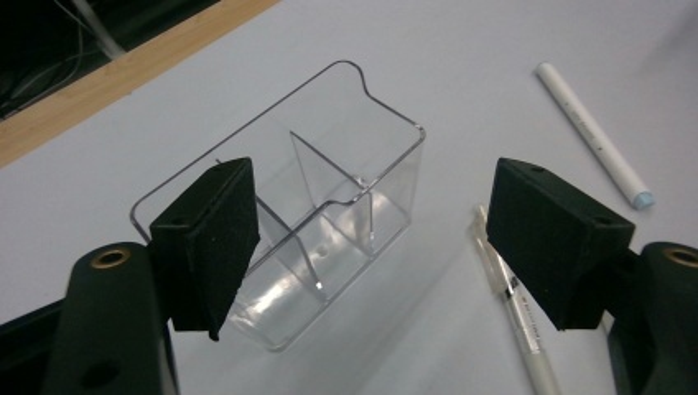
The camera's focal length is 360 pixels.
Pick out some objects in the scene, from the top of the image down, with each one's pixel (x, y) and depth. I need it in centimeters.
1. white marker: [614, 163], 24.6 cm
2. clear plastic organizer: [279, 264], 14.4 cm
3. white pen: [501, 278], 21.5 cm

